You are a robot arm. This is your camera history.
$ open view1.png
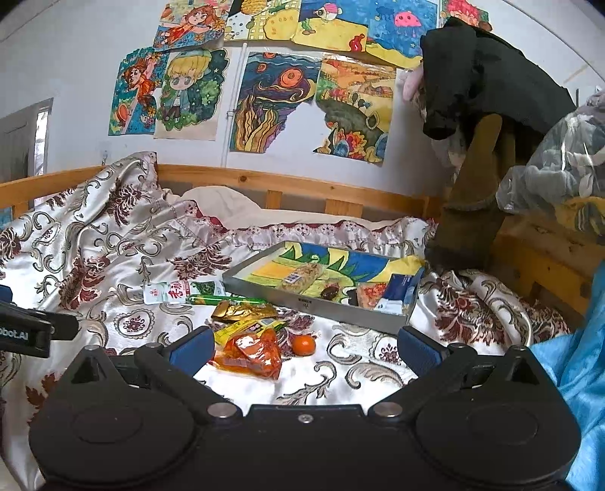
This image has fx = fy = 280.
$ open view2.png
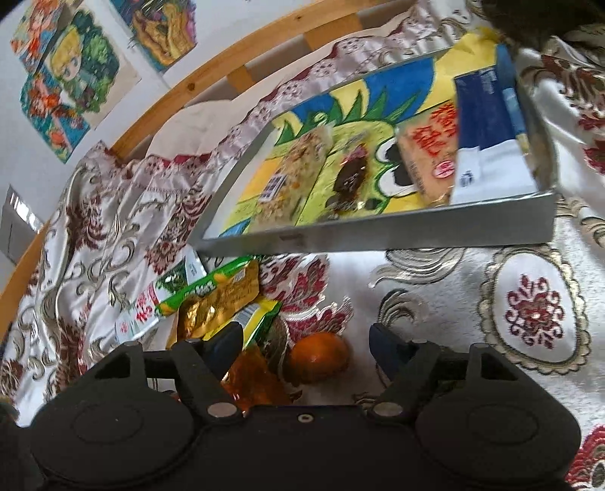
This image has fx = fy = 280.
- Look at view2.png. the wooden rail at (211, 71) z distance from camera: 50 cm
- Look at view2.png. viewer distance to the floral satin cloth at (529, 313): 11 cm
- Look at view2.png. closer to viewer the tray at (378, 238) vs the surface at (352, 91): The tray at (378, 238)
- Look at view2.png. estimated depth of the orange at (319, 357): 16 cm
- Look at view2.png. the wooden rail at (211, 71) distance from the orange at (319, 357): 63 cm
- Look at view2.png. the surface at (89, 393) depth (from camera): 5 cm
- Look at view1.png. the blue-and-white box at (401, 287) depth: 49 cm
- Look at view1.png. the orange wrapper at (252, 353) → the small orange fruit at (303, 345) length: 9 cm
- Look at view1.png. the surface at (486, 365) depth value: 7 cm
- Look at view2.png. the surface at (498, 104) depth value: 13 cm
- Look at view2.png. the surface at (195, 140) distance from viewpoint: 56 cm
